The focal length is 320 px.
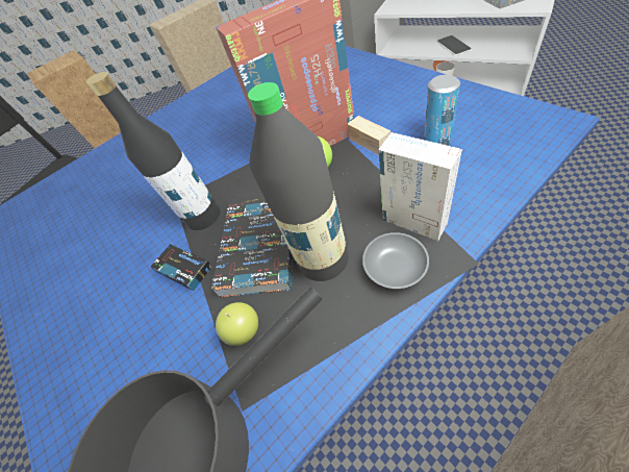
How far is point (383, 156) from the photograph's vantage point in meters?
0.452

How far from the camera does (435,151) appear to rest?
421 mm

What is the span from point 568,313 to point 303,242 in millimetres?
1233

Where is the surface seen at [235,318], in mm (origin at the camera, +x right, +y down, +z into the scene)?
(-111, 117, 462)

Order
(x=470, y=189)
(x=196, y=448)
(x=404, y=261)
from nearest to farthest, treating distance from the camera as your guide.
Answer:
(x=196, y=448), (x=404, y=261), (x=470, y=189)

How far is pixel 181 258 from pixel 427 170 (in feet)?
1.462

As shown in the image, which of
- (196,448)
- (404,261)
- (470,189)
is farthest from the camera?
(470,189)

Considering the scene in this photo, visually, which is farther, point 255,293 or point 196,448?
point 255,293

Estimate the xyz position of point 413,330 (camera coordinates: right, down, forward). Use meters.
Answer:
(0.141, 0.134, 0.457)

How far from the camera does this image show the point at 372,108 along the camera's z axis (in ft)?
2.540

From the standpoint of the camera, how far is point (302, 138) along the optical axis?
33.9 centimetres

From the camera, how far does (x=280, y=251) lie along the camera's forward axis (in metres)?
0.549

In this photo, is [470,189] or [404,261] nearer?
[404,261]

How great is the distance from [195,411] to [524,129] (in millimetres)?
760

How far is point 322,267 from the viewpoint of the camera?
0.495 m

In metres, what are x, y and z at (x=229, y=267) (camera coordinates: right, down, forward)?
(-0.144, 0.053, 0.552)

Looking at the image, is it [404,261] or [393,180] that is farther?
[404,261]

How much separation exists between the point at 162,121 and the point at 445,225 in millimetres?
838

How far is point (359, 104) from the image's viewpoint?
31.27 inches

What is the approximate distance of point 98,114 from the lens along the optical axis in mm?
1333

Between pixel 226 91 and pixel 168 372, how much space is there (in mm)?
837

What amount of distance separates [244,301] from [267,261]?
7.7cm

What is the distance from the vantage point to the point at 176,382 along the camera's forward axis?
43.4cm
